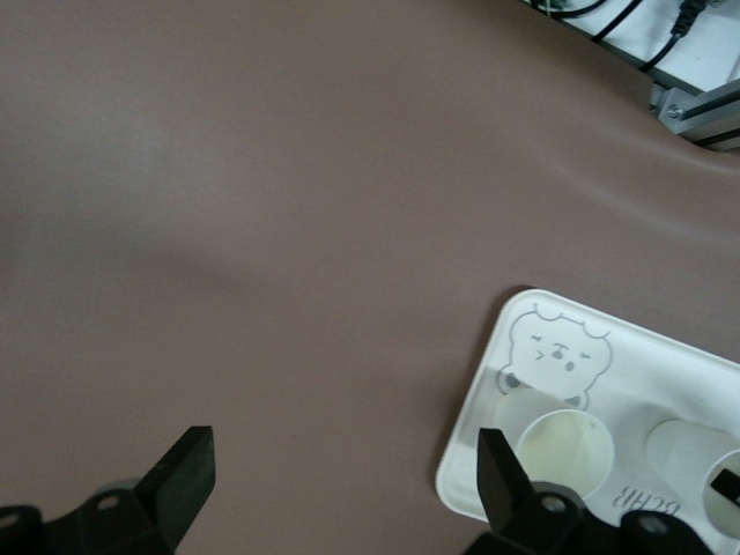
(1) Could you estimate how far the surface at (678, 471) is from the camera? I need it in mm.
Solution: 398 mm.
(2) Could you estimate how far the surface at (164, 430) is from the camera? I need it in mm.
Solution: 405 mm.
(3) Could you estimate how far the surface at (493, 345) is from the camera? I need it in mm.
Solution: 409 mm.
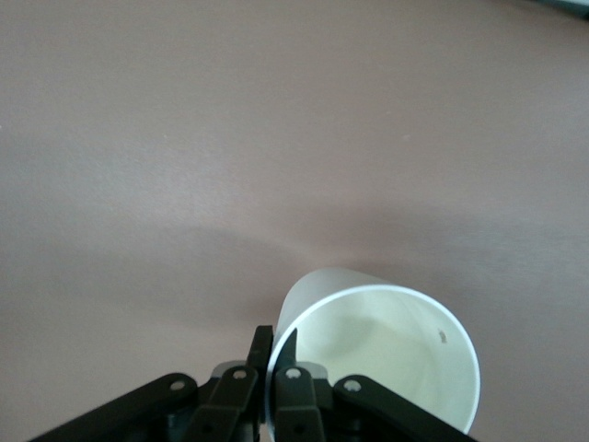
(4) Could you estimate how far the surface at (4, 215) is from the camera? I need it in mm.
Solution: 265 mm.
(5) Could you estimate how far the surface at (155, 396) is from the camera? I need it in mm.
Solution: 106 mm.
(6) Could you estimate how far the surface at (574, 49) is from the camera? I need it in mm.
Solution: 258 mm.
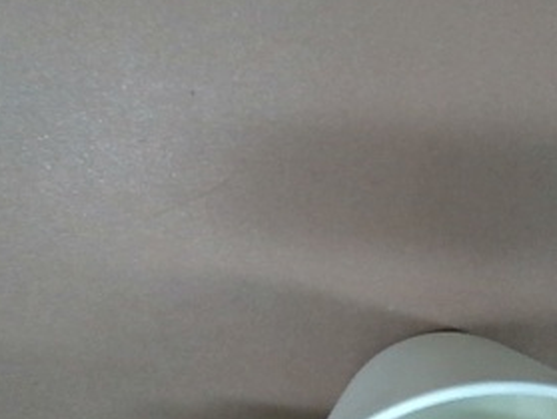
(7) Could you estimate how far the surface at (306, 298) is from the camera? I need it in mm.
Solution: 199 mm.
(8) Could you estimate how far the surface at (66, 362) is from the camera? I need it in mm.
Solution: 206 mm.
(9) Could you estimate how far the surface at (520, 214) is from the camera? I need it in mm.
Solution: 192 mm.
